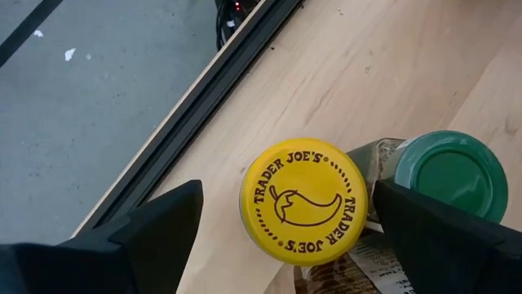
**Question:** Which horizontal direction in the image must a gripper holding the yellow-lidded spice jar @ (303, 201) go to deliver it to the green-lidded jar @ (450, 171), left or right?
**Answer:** Right.

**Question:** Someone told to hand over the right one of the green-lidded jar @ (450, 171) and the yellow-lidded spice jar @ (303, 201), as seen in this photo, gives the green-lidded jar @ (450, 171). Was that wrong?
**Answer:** No.

